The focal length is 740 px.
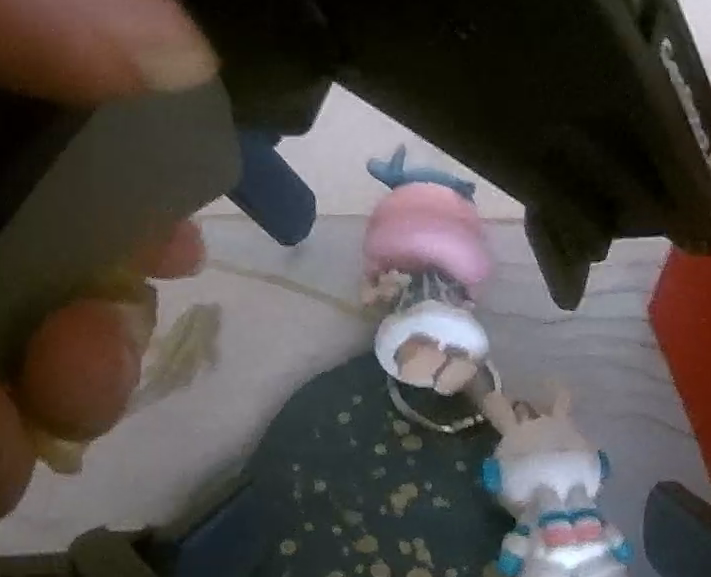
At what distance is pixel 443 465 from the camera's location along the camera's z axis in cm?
17.0

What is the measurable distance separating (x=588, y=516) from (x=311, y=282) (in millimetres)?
107

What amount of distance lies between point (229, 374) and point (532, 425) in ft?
0.256

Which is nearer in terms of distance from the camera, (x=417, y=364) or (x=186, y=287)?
(x=417, y=364)

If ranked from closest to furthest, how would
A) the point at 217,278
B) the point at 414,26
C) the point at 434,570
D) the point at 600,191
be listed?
the point at 414,26, the point at 600,191, the point at 434,570, the point at 217,278

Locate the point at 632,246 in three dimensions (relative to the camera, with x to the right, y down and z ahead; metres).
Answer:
(0.090, -0.014, 0.231)

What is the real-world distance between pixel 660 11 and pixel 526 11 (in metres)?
0.020

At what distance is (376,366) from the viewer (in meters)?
0.193

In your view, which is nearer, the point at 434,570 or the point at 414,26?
the point at 414,26

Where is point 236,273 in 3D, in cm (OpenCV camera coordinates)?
(-3.5, -0.5, 21.7)

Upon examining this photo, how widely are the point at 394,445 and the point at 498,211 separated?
0.329 ft

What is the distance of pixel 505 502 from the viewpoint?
0.153 meters

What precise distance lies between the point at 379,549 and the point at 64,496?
7.5 centimetres

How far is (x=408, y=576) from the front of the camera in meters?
0.149

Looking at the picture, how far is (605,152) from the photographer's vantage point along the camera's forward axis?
0.110m

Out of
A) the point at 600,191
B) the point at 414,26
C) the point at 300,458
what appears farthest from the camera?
the point at 300,458

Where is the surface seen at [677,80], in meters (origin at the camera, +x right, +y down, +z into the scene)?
(0.044, -0.030, 0.094)

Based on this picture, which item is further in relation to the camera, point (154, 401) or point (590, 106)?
point (154, 401)

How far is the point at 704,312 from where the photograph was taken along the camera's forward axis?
17.4 cm

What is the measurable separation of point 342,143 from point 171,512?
0.155 m

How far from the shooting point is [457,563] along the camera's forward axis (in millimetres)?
151

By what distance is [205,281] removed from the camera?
21.4cm

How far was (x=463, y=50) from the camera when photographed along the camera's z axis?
0.299 feet
